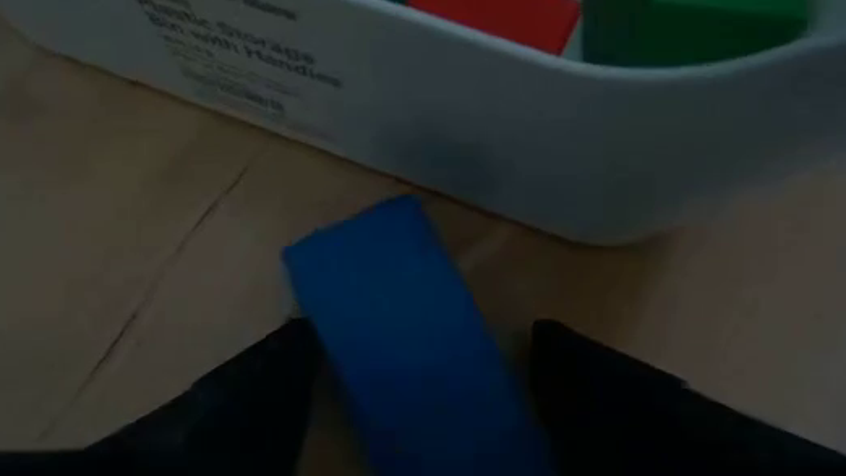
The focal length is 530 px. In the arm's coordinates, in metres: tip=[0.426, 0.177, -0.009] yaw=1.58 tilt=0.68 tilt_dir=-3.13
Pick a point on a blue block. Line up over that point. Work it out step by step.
Blue block: pixel (415, 366)
Going straight down, the gripper lands at: (425, 344)
Error right in the picture ≈ -0.003 m
Error up in the picture ≈ -0.006 m
Picture right, in the arm's axes = (cos(yaw), sin(yaw)) = (cos(1.58), sin(1.58)) = (-0.009, 1.000)
Picture up, in the arm's axes = (-sin(yaw), cos(yaw)) = (-1.000, -0.009)
Move = error right × picture right + error up × picture up = -0.003 × (-0.009, 1.000) + (-0.006) × (-1.000, -0.009) = (0.006, -0.003) m
Target = tip + move = (0.426, 0.177) + (0.006, -0.003) = (0.432, 0.174) m
Distance to move = √(0.006² + (-0.003)²) = 0.007 m
Lined up before moving (within 0.02 m)? 0.007 < 0.02, so yes
